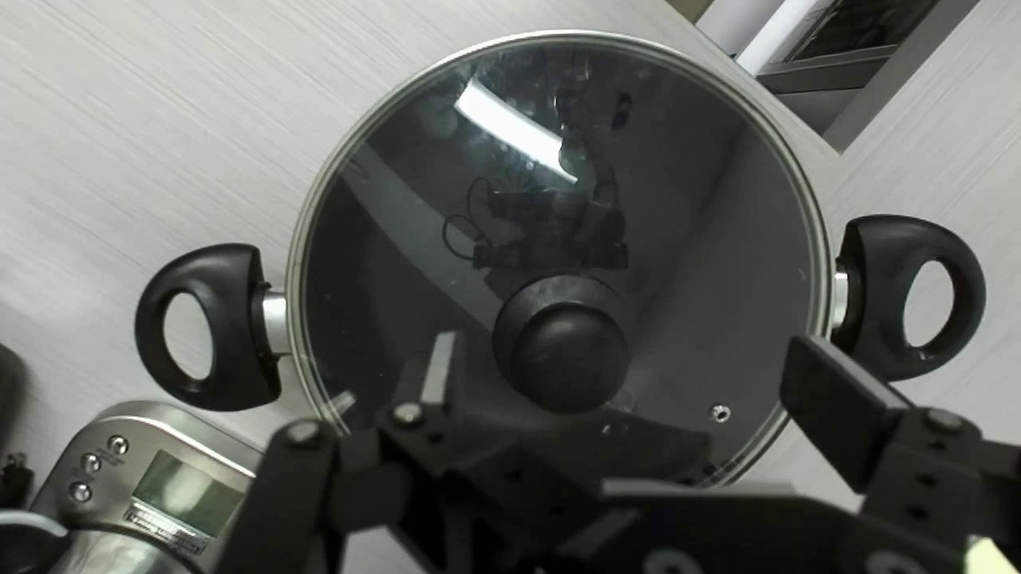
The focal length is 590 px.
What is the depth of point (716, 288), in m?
0.273
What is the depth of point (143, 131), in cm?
34.9
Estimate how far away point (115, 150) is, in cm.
35.2
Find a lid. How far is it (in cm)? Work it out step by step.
Location: (561, 212)
Edge pixels: (306, 204), (828, 290)
Apparent size = √((828 − 306)² + (290 − 204)²) = 529 px
Actual size ≈ 23.7 cm
Depth = focal length × actual size / apparent size = 590 × 23.7 / 529 = 26.4 cm
